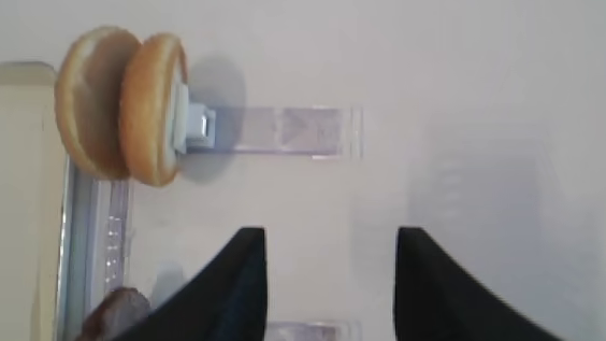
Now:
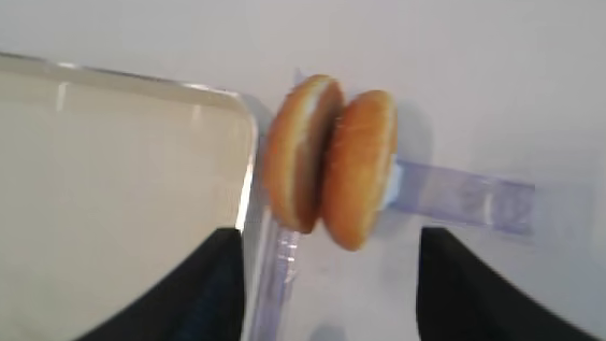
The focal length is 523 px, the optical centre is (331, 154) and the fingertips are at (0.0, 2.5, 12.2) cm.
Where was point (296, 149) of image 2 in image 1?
[74, 90]
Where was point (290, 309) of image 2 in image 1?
[131, 263]
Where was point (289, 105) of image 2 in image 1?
[70, 54]
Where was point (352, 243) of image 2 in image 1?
[149, 175]
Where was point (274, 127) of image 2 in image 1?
[58, 78]
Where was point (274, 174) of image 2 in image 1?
[62, 120]
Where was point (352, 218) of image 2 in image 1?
[139, 147]
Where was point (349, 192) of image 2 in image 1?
[132, 122]
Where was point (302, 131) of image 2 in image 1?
[78, 73]
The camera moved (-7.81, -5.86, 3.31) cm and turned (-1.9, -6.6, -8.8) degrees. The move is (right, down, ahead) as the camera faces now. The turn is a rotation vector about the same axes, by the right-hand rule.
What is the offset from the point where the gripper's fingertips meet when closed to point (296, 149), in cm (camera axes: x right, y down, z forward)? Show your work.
In image 1: (74, 90)
Lens distortion: small
Corrected for the turn = (74, 90) rotated by (1.9, 6.6, 8.8) degrees = (157, 43)
Shift in x = 157 - 296 = -139 px
Pixels from centre = 157 - 331 = -174 px
Depth = (focal length * move right - pixels from centre * move ahead) / shift = (523 * (-7.81) - (-174) * 3.31) / (-139) = (-4084.63 - (-575.94)) / (-139) = -3508.69 / (-139) = 25.2 cm
Right of the camera = (x - centre x) * depth / focal length = (296 - 331) * 25.2 / 523 = -1.7 cm
Down from the camera = (y - centre y) * depth / focal length = (149 - 154) * 25.2 / 523 = -0.2 cm
From the fingertips = (right, down, depth) - fingertips = (-1.7, -0.2, 25.2) - (0.0, 2.5, 12.2) = (-1.7, -2.7, 13.0) cm
If I closed now, would that point be between the fingertips? no
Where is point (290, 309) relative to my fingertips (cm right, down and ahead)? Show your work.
In image 1: (131, 263)
Lens distortion: small
Corrected for the turn = (131, 263) rotated by (1.9, 6.6, 8.8) degrees = (186, 215)
Shift in x = 186 - 290 = -104 px
Pixels from centre = 186 - 331 = -145 px
Depth = (focal length * move right - pixels from centre * move ahead) / shift = (523 * (-7.81) - (-145) * 3.31) / (-104) = (-4084.63 - (-479.95)) / (-104) = -3604.68 / (-104) = 34.7 cm
Right of the camera = (x - centre x) * depth / focal length = (290 - 331) * 34.7 / 523 = -2.7 cm
Down from the camera = (y - centre y) * depth / focal length = (309 - 154) * 34.7 / 523 = 10.3 cm
From the fingertips = (right, down, depth) - fingertips = (-2.7, 10.3, 34.7) - (0.0, 2.5, 12.2) = (-2.7, 7.8, 22.5) cm
If I closed now, would that point be between the fingertips? no
